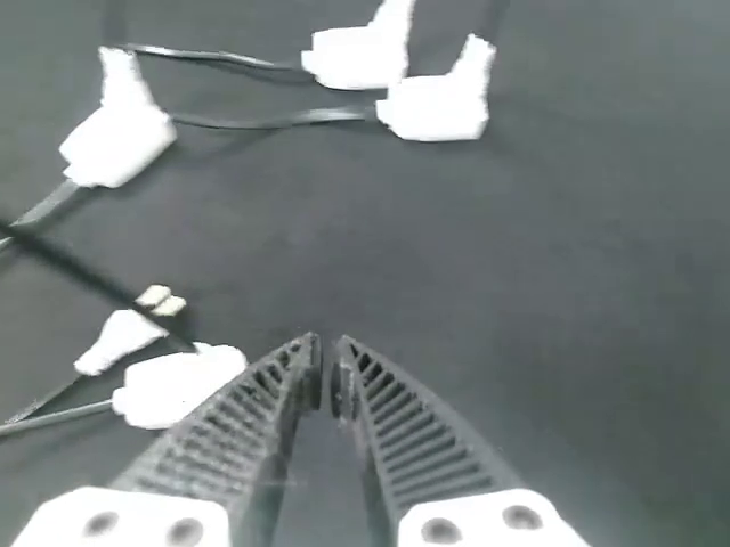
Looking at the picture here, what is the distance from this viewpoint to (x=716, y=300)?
252 millimetres

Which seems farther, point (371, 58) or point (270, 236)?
point (371, 58)

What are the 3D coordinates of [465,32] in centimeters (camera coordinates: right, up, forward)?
(6.6, 14.2, 31.6)

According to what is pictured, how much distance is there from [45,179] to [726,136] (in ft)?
1.23

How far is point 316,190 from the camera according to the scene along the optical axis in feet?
0.92

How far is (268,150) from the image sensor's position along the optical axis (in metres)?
0.29

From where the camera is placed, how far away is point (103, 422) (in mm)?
238

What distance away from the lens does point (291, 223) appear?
27.2 cm

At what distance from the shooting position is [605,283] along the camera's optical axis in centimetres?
25.6

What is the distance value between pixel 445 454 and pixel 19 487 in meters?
0.23

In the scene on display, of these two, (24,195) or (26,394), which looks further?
(24,195)

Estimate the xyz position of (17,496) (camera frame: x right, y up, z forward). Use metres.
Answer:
(-0.150, -0.102, 0.228)

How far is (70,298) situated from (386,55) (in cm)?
21.2

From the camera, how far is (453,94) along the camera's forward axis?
29.0 centimetres

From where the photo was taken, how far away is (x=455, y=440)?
0.303 ft

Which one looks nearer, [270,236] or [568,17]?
[270,236]

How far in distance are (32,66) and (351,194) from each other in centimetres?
21.4

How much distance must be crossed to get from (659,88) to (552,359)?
0.17 metres

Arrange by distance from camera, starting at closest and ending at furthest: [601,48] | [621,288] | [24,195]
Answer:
[621,288] < [24,195] < [601,48]

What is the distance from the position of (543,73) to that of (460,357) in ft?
0.58

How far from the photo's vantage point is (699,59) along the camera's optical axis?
0.998ft

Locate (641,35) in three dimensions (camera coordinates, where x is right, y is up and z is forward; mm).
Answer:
(170, 138, 312)

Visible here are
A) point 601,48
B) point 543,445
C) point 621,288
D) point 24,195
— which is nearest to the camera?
point 543,445
